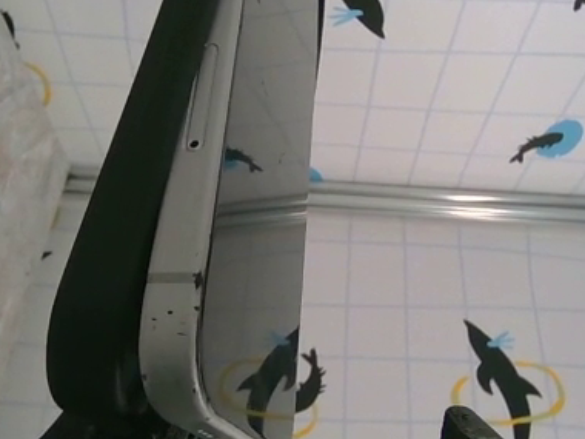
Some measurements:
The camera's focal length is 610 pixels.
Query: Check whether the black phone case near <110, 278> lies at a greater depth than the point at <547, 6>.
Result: No.
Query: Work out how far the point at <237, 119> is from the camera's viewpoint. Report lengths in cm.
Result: Its depth is about 9.4cm.
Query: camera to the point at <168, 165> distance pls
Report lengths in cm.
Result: The depth is 8.2cm.
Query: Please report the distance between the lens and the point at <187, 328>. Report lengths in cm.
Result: Approximately 7.3cm.
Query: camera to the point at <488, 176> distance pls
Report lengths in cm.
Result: Roughly 79.4cm from the viewpoint.
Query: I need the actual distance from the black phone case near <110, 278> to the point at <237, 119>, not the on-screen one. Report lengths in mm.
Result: Just about 32mm.
